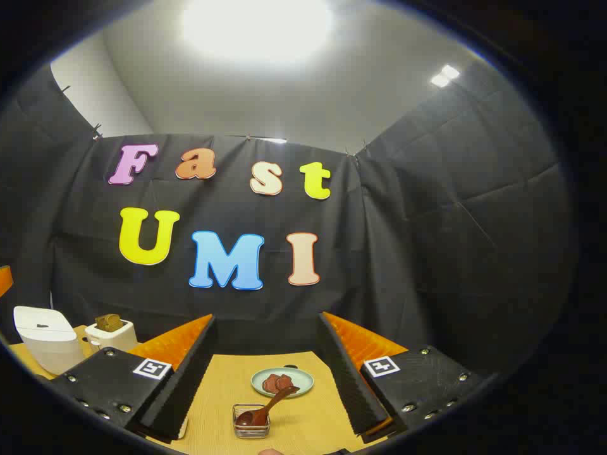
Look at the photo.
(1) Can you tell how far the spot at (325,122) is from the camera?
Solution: ~2424 millimetres
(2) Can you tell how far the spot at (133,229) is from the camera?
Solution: ~747 millimetres
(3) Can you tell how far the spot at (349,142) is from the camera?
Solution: ~2767 millimetres
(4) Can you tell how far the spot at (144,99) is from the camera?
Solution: ~1529 millimetres
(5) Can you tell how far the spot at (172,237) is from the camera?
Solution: ~840 millimetres
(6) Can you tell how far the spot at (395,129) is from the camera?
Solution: ~1051 millimetres
